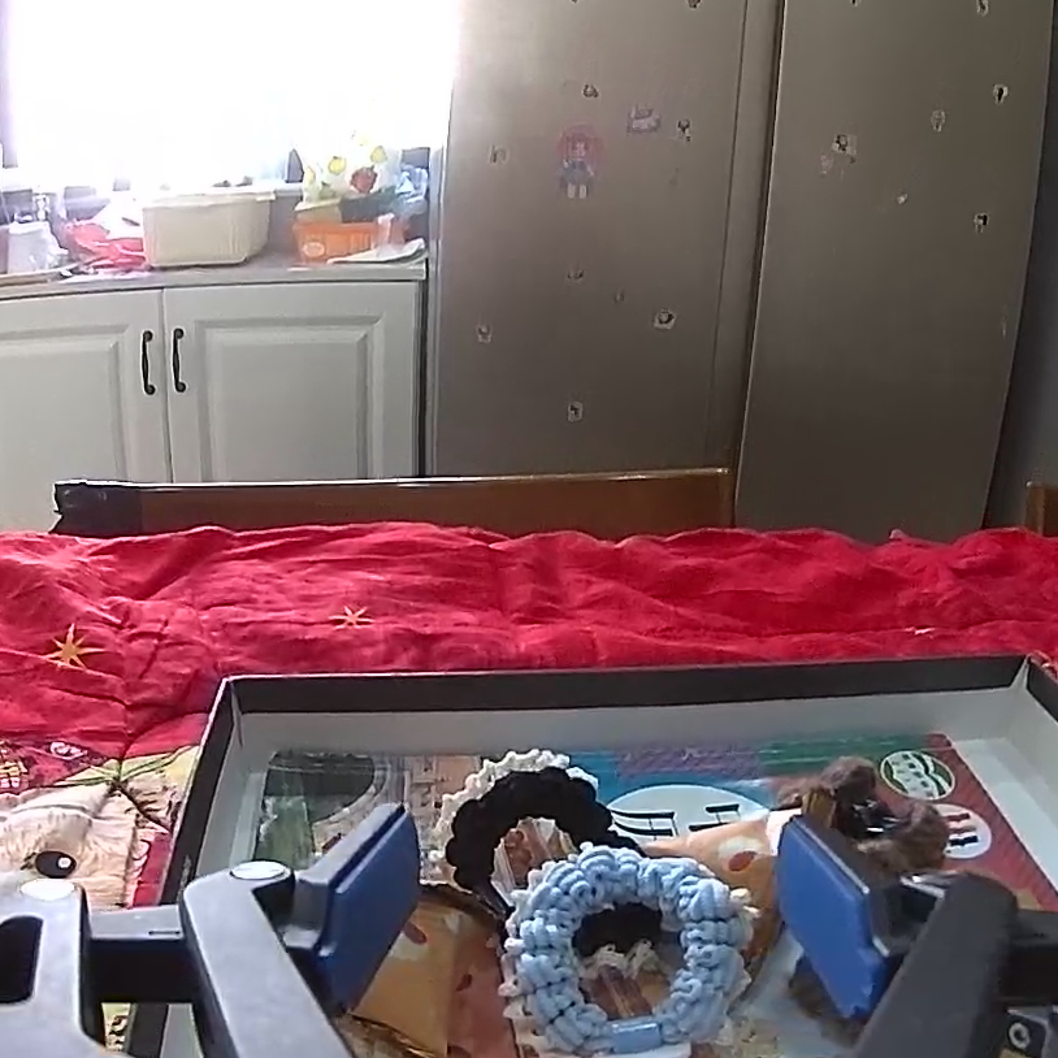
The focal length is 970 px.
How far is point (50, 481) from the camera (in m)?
1.566
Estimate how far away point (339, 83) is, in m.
1.771
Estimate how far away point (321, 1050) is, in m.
0.067
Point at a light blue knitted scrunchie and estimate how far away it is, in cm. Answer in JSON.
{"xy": [601, 879], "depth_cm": 24.8}
